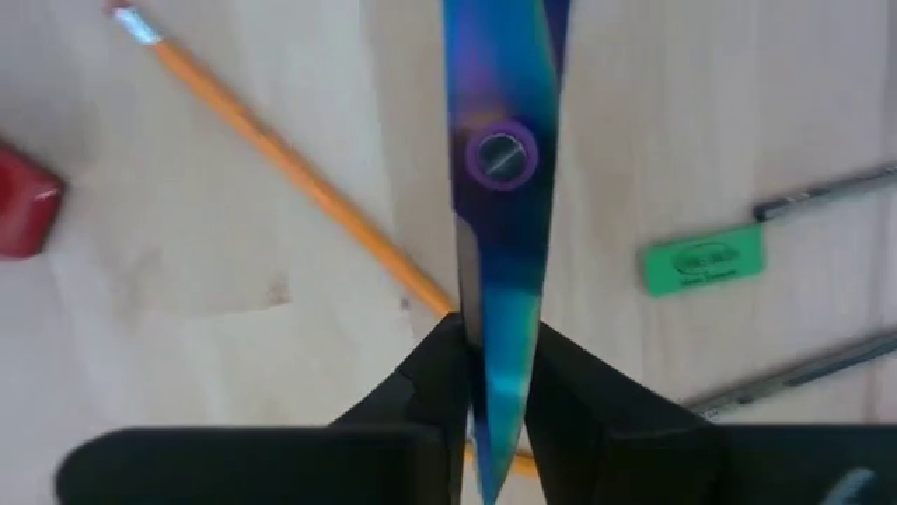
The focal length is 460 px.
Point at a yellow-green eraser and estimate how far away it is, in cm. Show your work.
Position in the image: (690, 264)
Opposite edges: (643, 274), (765, 247)
Span in pixels = √((765 - 643)² + (274 - 247)²) = 125 px
True span ≈ 4.8 cm
Distance from the camera = focal length × true span / span in pixels = 460 × 4.8 / 125 = 17.7 cm
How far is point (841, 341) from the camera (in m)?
0.181
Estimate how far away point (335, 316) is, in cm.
17.8
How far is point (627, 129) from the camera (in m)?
0.165
